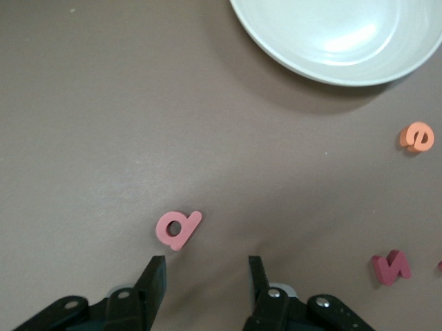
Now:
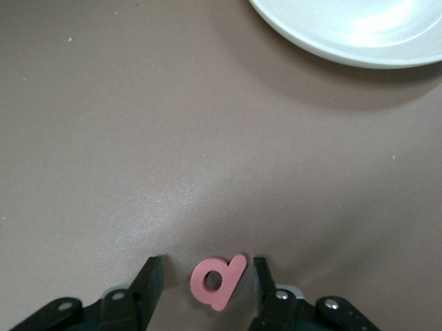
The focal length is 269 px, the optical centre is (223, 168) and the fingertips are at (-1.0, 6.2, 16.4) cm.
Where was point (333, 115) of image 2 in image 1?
[286, 113]
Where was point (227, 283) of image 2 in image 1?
[185, 231]
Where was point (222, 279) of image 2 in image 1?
[181, 227]
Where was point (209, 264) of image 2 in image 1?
[172, 215]
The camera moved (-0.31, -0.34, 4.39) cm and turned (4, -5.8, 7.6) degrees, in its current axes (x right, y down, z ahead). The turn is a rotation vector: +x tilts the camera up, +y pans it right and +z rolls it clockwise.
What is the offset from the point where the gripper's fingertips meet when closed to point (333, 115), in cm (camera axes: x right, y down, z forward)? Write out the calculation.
In image 1: (286, 113)
Lens distortion: small
Without the rotation = (286, 113) rotated by (-4, 5.8, -7.6) degrees = (308, 121)
Shift in x = 308 − 333 = -25 px
Pixels from centre = 308 − 223 = 85 px
Depth = (focal length × move right − pixels from centre × move ahead) / shift = (269 × (-0.31) − 85 × 4.39) / (-25) = (-83.39 − 373.15) / (-25) = -456.54 / (-25) = 18.3 cm
Right of the camera = (x − centre x) × depth / focal length = (333 − 223) × 18.3 / 269 = 7.5 cm
Down from the camera = (y − centre y) × depth / focal length = (115 − 168) × 18.3 / 269 = -3.6 cm
From the fingertips = (right, down, depth) − fingertips = (7.5, -3.6, 18.3) − (-1.0, 6.2, 16.4) = (8.5, -9.8, 1.9) cm
Between the fingers? no
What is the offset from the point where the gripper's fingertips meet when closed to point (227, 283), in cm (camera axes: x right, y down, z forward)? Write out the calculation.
In image 1: (185, 231)
Lens distortion: small
Without the rotation = (185, 231) rotated by (-4, 5.8, -7.6) degrees = (222, 253)
Shift in y = 253 − 283 = -30 px
Pixels from centre = 253 − 168 = 85 px
Depth = (focal length × move down − pixels from centre × move ahead) / shift = (269 × (-0.34) − 85 × 4.39) / (-30) = (-91.46 − 373.15) / (-30) = -464.61 / (-30) = 15.5 cm
Right of the camera = (x − centre x) × depth / focal length = (227 − 223) × 15.5 / 269 = 0.2 cm
Down from the camera = (y − centre y) × depth / focal length = (283 − 168) × 15.5 / 269 = 6.6 cm
From the fingertips = (right, down, depth) − fingertips = (0.2, 6.6, 15.5) − (-1.0, 6.2, 16.4) = (1.2, 0.4, -0.9) cm
Between the fingers? yes
